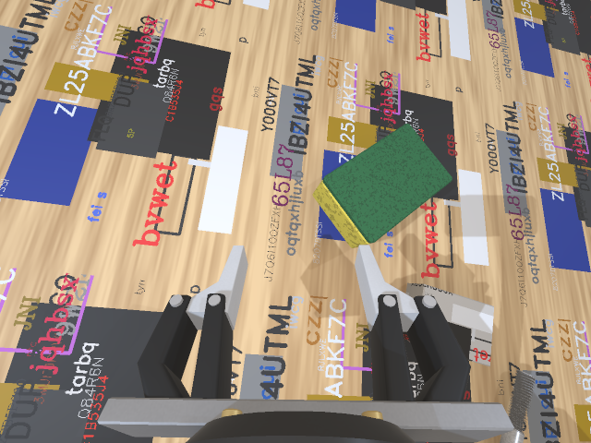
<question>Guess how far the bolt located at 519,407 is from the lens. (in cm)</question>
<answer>18.2</answer>
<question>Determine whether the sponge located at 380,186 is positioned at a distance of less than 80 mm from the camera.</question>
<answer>no</answer>
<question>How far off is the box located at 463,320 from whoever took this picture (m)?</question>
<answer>0.180</answer>
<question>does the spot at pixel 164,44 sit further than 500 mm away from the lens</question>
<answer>no</answer>
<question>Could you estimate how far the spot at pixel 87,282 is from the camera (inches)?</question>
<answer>6.5</answer>
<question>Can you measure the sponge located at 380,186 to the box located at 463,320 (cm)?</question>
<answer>11.9</answer>
